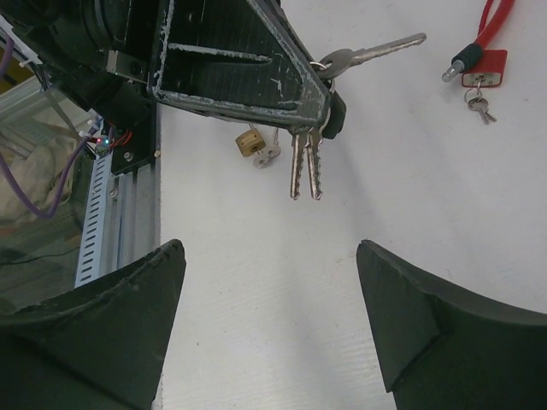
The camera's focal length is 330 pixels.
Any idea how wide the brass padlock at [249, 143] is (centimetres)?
Probably around 2.9 centimetres.

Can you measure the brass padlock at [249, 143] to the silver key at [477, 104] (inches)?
About 9.2 inches apart.

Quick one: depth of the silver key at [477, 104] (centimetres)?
The silver key at [477, 104] sits about 31.4 centimetres away.

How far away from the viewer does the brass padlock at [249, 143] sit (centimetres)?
Looks like 38.6 centimetres.

